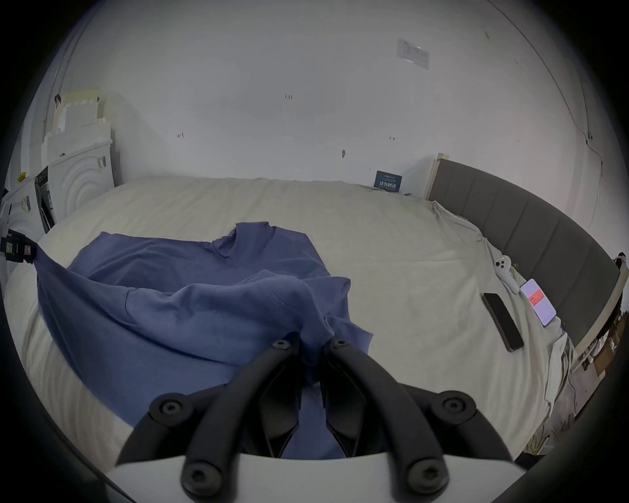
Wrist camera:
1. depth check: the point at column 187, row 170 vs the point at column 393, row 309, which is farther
The point at column 187, row 170
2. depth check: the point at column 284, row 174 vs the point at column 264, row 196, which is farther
The point at column 284, row 174
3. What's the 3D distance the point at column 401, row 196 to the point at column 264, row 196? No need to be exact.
0.71 m
